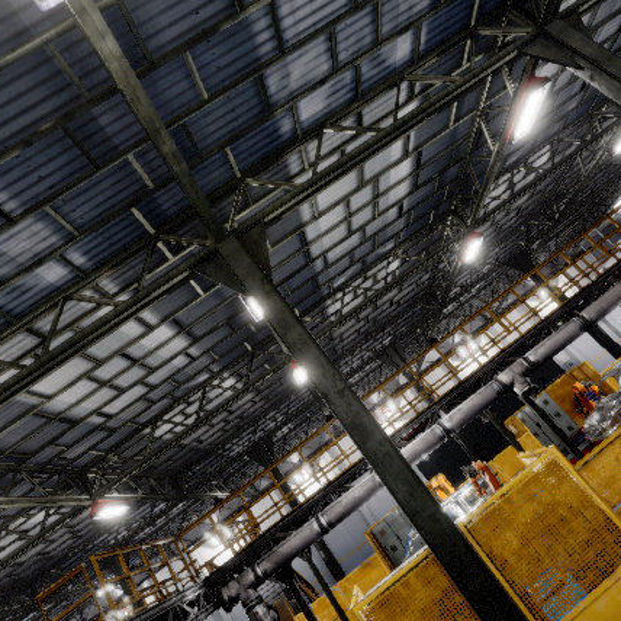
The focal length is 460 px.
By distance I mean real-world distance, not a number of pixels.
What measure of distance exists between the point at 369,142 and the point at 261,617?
11185 mm

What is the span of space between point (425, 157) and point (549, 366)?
1918 centimetres

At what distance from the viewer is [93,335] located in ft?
26.1

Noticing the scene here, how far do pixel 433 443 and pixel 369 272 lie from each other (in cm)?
663

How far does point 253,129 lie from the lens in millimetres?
7991

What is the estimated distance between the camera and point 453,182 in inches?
583

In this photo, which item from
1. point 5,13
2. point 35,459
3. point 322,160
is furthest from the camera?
point 35,459

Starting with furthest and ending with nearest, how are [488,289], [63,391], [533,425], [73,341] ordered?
[488,289]
[533,425]
[63,391]
[73,341]

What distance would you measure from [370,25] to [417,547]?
19.3m

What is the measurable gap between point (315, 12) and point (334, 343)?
1516 cm

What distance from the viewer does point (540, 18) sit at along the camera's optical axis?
901cm

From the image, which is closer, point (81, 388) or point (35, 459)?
point (81, 388)

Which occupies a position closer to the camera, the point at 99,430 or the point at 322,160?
the point at 322,160

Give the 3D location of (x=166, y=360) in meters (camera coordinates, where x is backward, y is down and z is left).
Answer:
(-12.73, 1.36, 3.96)

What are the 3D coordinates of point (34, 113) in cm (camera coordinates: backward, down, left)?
(-571, -246, 345)

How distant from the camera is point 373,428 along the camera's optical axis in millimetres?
6623

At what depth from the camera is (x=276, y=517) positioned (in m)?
34.9

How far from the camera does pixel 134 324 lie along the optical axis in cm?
1050

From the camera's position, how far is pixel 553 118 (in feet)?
51.6

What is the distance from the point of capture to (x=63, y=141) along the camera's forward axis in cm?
621

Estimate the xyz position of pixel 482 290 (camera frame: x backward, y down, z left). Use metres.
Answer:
(-31.26, -1.35, -11.55)

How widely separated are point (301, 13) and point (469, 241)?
11092mm

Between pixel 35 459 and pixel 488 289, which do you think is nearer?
pixel 35 459
